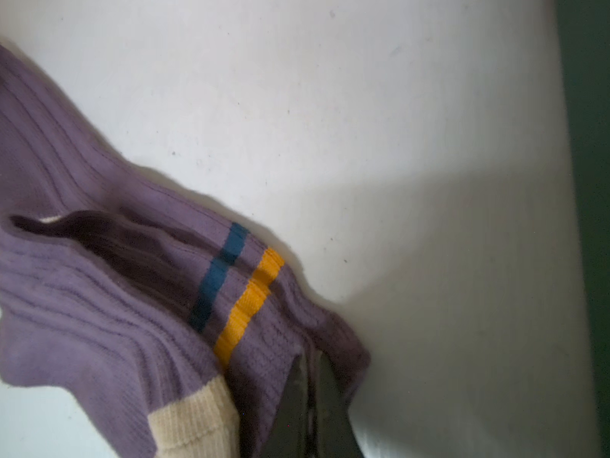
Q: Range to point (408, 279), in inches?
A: I'd estimate 3.8 inches.
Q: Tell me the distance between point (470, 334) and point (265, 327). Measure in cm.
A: Approximately 7.5 centimetres.
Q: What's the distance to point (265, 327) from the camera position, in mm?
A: Around 104 millimetres.
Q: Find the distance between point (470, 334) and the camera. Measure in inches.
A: Estimated at 3.5 inches.
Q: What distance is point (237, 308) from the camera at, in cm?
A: Looks like 10.8 centimetres.
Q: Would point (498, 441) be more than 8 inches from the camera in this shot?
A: nope
